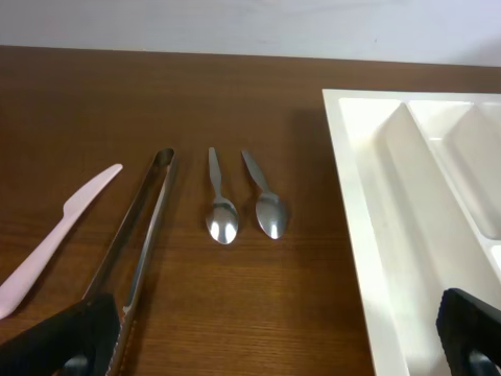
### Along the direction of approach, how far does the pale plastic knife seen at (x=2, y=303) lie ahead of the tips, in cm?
10.5 cm

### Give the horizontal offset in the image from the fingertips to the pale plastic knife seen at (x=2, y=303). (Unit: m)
left 0.196 m

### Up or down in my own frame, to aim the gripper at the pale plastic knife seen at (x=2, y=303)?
down

